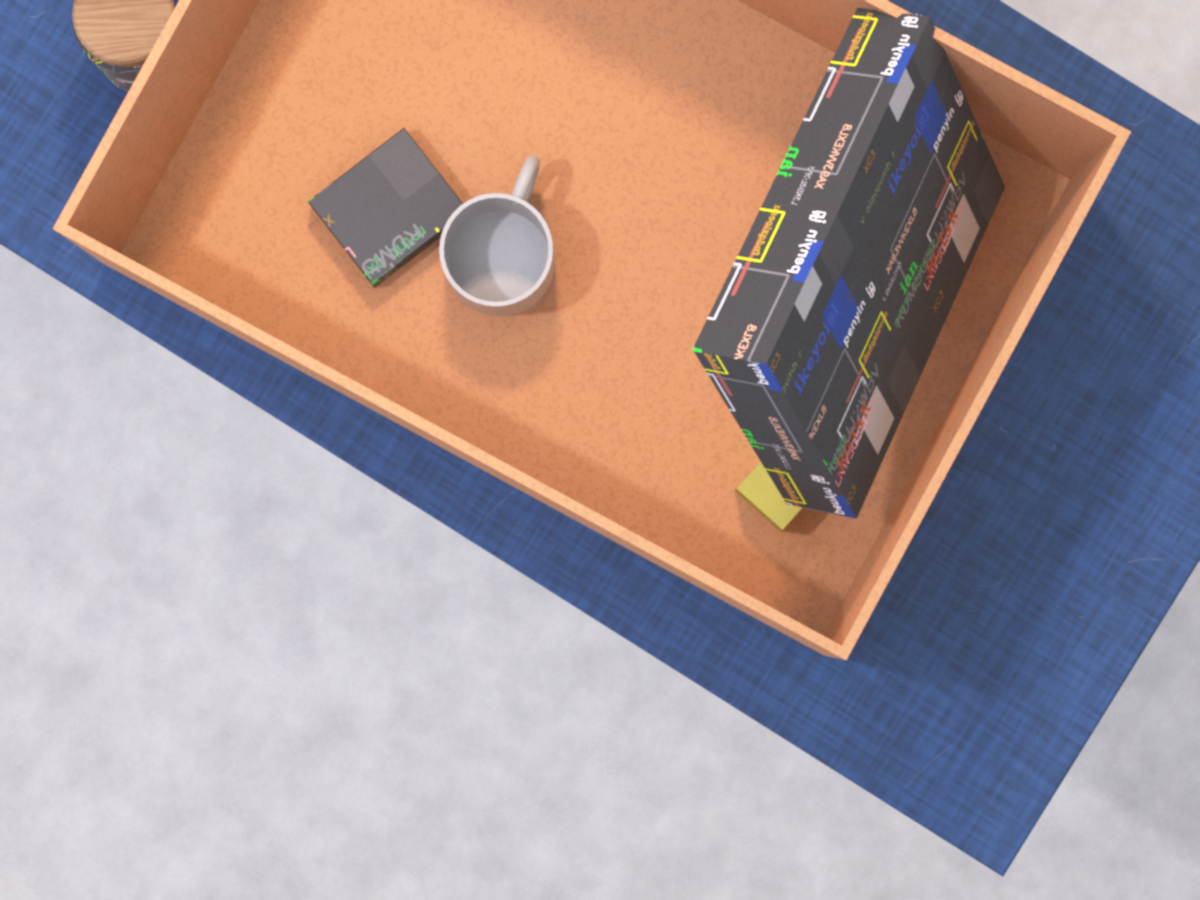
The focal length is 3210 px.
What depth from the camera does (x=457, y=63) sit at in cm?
236.0

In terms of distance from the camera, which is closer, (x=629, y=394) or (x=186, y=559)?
(x=629, y=394)

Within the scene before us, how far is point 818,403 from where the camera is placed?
6.870 ft

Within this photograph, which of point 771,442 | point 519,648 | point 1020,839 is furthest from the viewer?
point 519,648

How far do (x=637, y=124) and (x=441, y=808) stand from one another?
1.035 meters

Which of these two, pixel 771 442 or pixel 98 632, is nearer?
pixel 771 442

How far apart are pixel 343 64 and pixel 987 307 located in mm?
505

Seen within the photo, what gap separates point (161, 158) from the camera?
7.605 feet

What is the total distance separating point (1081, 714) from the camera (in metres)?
2.338

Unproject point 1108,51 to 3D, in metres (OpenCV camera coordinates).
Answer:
(0.510, -0.400, 3.219)

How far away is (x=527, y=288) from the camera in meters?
2.347

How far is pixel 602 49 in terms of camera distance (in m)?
2.360

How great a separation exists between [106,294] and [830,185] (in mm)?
582

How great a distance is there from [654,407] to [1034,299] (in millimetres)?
336

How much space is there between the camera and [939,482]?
212.7cm

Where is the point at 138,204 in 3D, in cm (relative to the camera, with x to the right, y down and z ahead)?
(-33.4, -17.8, 232.5)

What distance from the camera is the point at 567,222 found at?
2.354 meters
